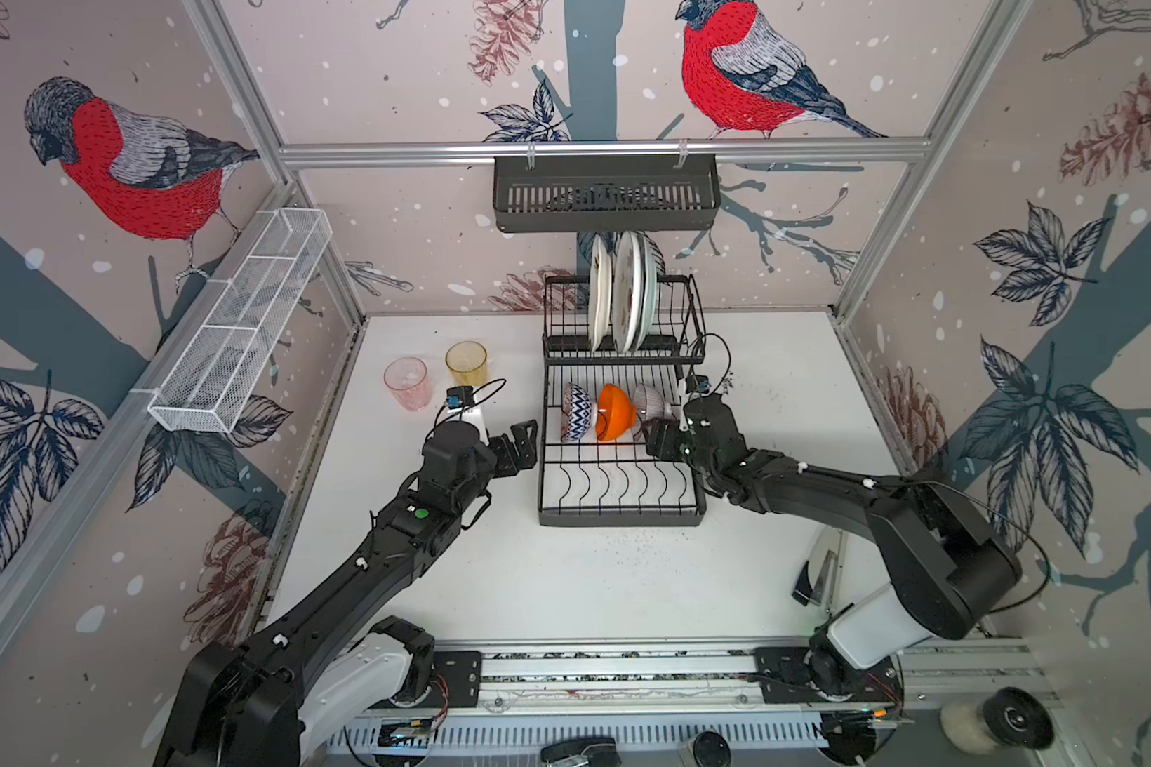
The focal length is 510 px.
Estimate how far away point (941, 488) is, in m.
0.469
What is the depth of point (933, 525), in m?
0.507
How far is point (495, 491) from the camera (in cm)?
73.7
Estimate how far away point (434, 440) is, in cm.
62.2
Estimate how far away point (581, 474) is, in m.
0.951
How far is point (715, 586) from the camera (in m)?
0.836
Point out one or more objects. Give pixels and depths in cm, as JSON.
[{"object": "pink plastic cup", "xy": [410, 386], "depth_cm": 100.2}, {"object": "cream white plate", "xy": [600, 271], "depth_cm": 76.1}, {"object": "aluminium base rail", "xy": [669, 694], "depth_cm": 73.6}, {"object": "mint green plate", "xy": [640, 262], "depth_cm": 76.7}]
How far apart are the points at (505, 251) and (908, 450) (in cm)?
94.0
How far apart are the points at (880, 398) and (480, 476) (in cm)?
92.0
